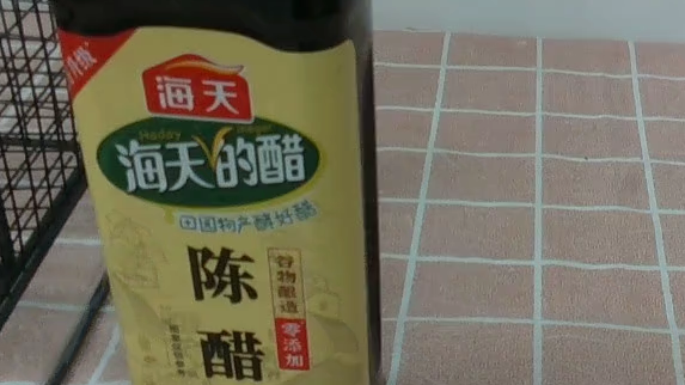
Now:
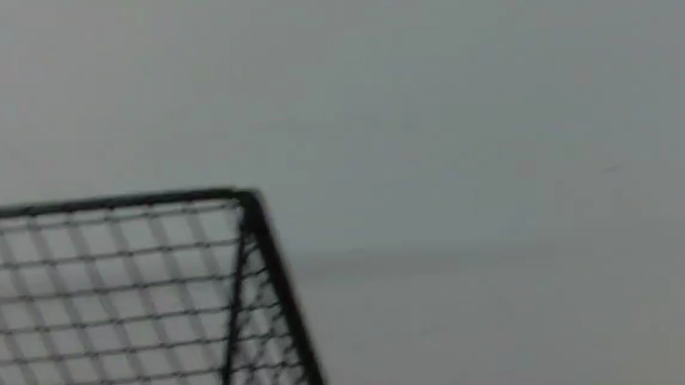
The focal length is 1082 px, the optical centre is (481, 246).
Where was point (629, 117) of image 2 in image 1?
out of view
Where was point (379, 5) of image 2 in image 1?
out of view
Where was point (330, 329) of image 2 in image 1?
out of view
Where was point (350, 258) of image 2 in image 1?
out of view
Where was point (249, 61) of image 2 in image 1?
out of view
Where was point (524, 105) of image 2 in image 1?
out of view
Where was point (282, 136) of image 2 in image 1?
out of view
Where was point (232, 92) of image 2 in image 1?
out of view
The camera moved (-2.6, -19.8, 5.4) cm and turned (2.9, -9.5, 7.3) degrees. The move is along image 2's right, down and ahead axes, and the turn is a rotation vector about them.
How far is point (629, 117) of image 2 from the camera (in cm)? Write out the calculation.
Match in image 1: out of view, so can't triangulate
Depth by eye ≈ 43.1 cm
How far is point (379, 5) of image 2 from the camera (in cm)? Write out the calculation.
Match in image 1: out of view, so can't triangulate
Depth by eye ≈ 41.4 cm
